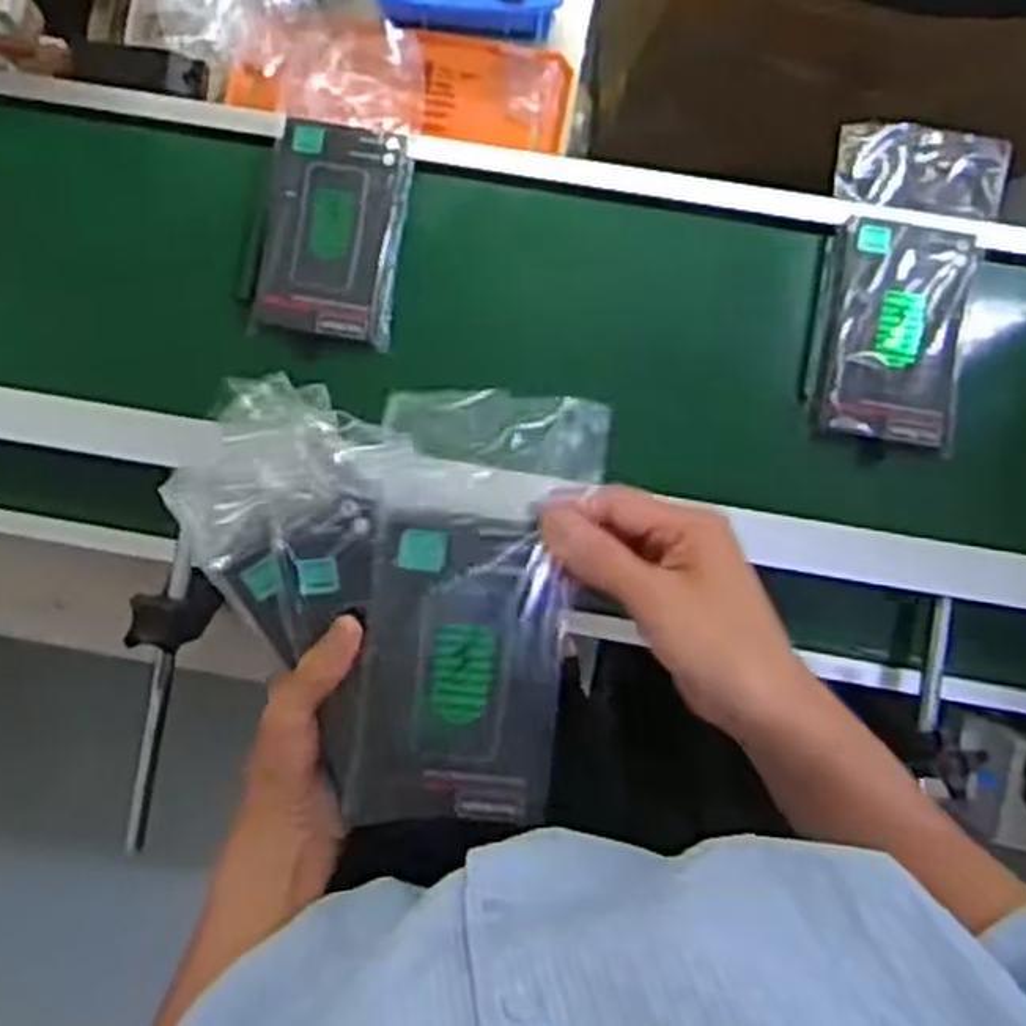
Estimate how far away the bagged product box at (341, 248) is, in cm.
73.8
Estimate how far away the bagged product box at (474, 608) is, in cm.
50.5
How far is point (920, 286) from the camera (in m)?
0.710
